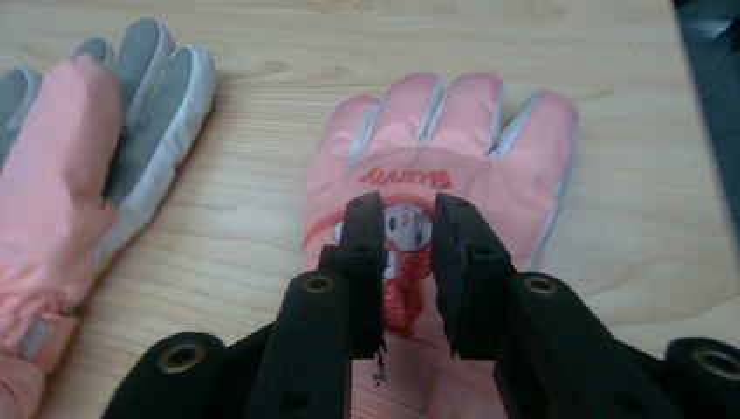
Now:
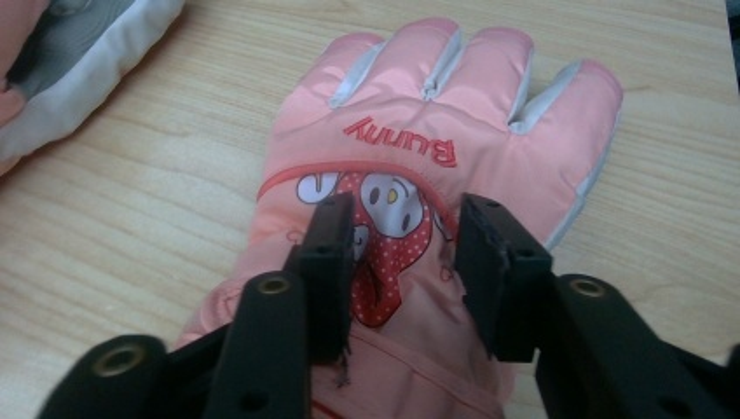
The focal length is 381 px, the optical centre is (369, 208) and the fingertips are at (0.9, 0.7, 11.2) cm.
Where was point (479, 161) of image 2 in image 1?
[469, 183]
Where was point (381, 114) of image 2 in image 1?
[386, 162]
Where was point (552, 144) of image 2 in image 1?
[525, 162]
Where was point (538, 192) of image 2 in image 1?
[522, 202]
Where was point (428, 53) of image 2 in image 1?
[416, 107]
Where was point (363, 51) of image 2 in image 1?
[364, 113]
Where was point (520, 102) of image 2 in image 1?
[495, 133]
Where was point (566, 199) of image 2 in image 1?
[546, 205]
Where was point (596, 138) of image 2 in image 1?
[559, 152]
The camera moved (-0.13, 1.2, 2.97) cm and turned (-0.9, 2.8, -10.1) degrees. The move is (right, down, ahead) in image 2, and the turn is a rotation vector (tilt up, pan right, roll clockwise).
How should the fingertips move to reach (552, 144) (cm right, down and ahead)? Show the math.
Match in image 1: (525, 162)
Lens distortion: small
Without the rotation = (525, 162) rotated by (0.9, -2.8, 10.1) degrees = (510, 183)
Disparity in x = 510 - 552 = -42 px
Pixels from centre = 510 - 369 = 141 px
Depth = (focal length · move right - pixels from centre · move ahead) / disparity = (381 · (-0.13) - 141 · 2.97) / (-42) = (-49.53 - 418.77) / (-42) = -468.3 / (-42) = 11.2 cm
Right of the camera = (x - centre x) · depth / focal length = (552 - 369) · 11.2 / 381 = 5.4 cm
Down from the camera = (y - centre y) · depth / focal length = (144 - 208) · 11.2 / 381 = -1.9 cm
From the fingertips = (right, down, depth) - fingertips = (5.4, -1.9, 11.2) - (0.9, 0.7, 11.2) = (4.5, -2.6, 0.0) cm
Between the fingers? no
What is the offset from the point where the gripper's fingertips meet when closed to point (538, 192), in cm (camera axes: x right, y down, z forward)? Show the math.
Match in image 1: (522, 202)
Lens distortion: small
Without the rotation = (522, 202) rotated by (0.9, -2.8, 10.1) degrees = (500, 221)
Disparity in x = 500 - 538 = -38 px
Pixels from centre = 500 - 369 = 131 px
Depth = (focal length · move right - pixels from centre · move ahead) / disparity = (381 · (-0.13) - 131 · 2.97) / (-38) = (-49.53 - 389.07) / (-38) = -438.6 / (-38) = 11.5 cm
Right of the camera = (x - centre x) · depth / focal length = (538 - 369) · 11.5 / 381 = 5.1 cm
Down from the camera = (y - centre y) · depth / focal length = (192 - 208) · 11.5 / 381 = -0.5 cm
From the fingertips = (right, down, depth) - fingertips = (5.1, -0.5, 11.5) - (0.9, 0.7, 11.2) = (4.2, -1.2, 0.3) cm
Between the fingers? maybe
